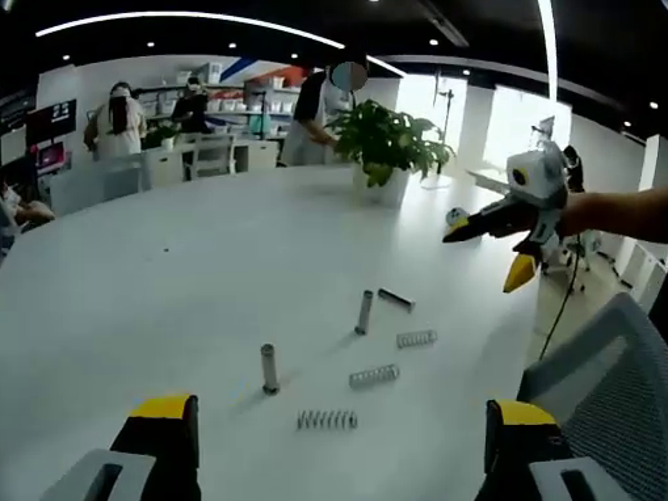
- Distance (the point at x=315, y=223, the pins at x=269, y=367): 45.7 cm
- distance between the potted plant at x=387, y=140 and the point at x=239, y=387: 72.4 cm
- farther item, the potted plant at x=387, y=140 vs the pins at x=269, y=367: the potted plant
- the point at x=427, y=319 depth (from camera): 35.7 cm
- dist the point at x=427, y=319 to the point at x=145, y=261: 48.7 cm
